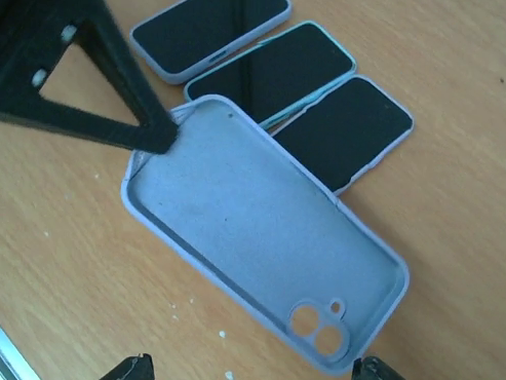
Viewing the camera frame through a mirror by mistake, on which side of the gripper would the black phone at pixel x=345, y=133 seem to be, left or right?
left
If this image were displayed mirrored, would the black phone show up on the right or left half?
left
